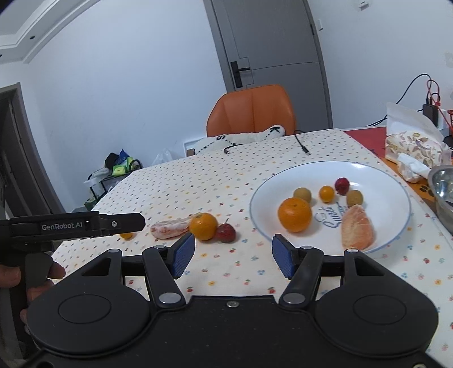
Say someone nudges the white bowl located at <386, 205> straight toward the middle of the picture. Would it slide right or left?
left
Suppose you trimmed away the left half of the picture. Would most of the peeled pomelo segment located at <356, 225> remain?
yes
